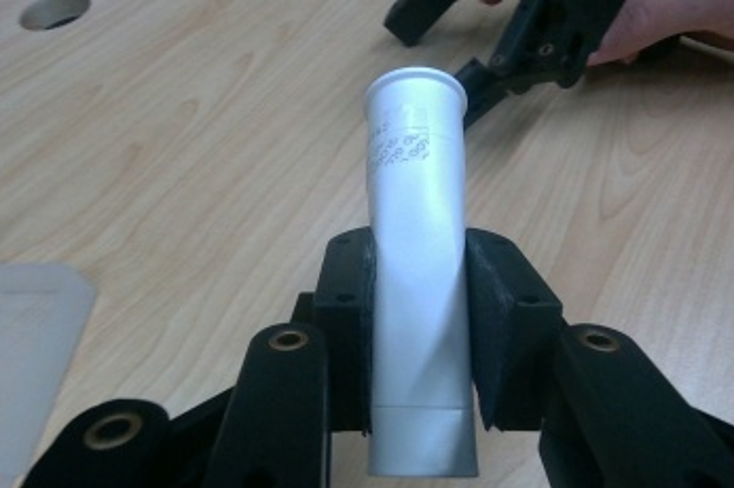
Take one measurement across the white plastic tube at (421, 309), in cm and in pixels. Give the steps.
Physical size ≈ 9.4 cm
Edge pixels: (418, 68), (424, 476)
Apparent size = sqrt((424 - 418)^2 + (476 - 68)^2) = 408 px
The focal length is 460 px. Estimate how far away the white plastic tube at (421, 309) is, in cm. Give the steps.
Distance = focal length * physical size / apparent size = 460 * 9.4 / 408 = 10.6 cm
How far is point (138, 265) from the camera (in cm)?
20.1
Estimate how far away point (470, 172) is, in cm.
21.7
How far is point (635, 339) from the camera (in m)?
0.169
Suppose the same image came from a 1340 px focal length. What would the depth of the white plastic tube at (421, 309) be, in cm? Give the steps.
Distance = focal length * physical size / apparent size = 1340 * 9.4 / 408 = 30.9 cm
